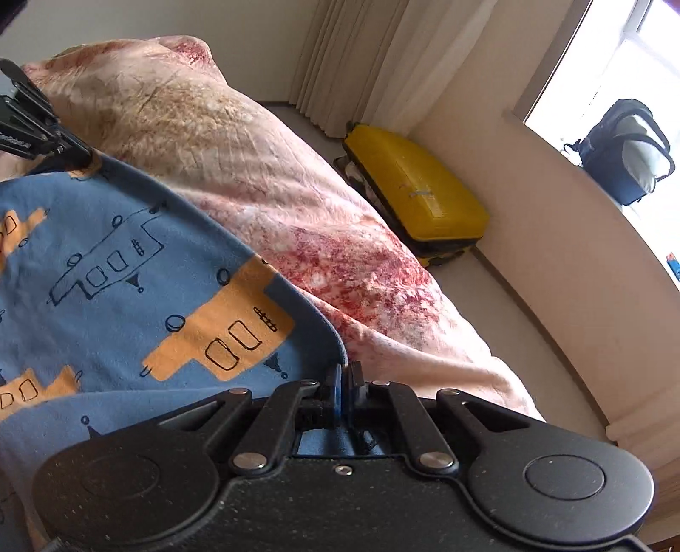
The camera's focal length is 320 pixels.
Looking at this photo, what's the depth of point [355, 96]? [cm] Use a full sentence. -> Seen from the camera, point [355, 96] lies at a depth of 149.0cm.
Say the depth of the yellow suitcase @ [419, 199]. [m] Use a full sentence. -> The z-distance from the camera to the yellow suitcase @ [419, 199] is 1.034m.
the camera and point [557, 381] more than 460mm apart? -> yes
